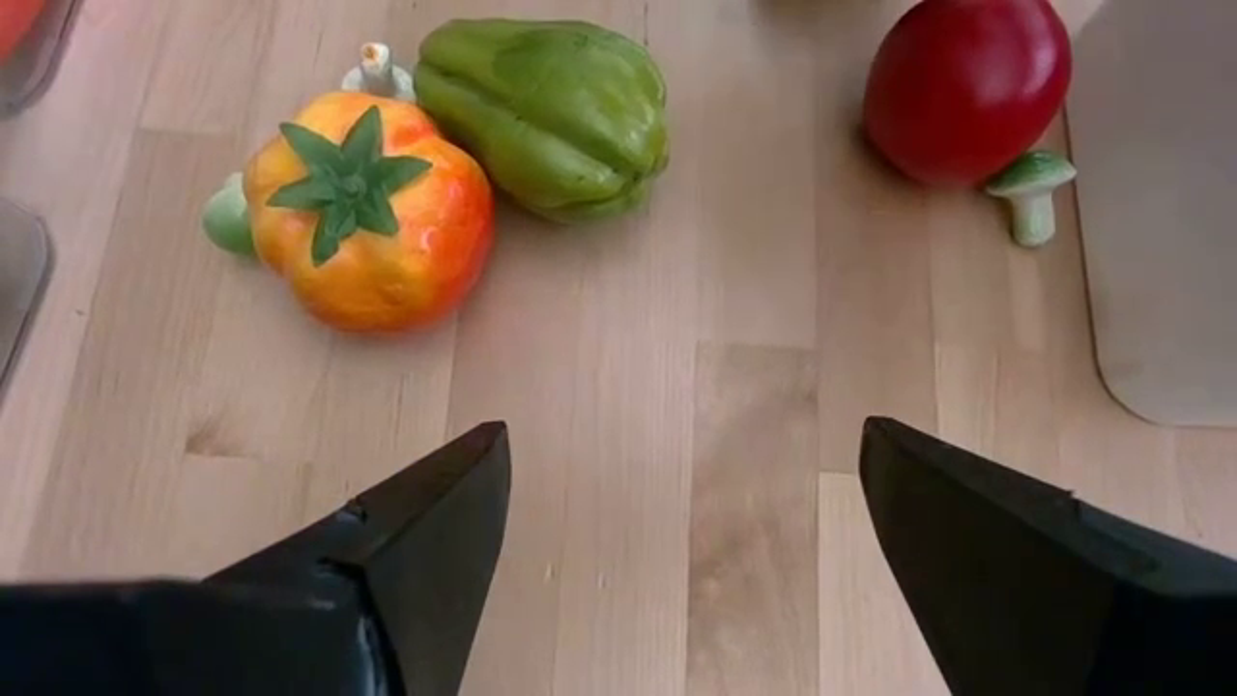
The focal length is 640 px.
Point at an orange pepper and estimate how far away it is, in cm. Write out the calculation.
Position in the image: (379, 281)
Edges: (296, 294), (442, 140)
Apparent size = √((442 − 296)² + (294 − 140)²) = 212 px
True size ≈ 6.7 cm
Depth = focal length × true size / apparent size = 640 × 6.7 / 212 = 20.2 cm
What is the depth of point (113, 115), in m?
0.26
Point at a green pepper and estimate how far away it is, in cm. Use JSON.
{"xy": [538, 89], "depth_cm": 20.9}
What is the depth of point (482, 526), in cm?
9.4
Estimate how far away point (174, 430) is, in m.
0.23
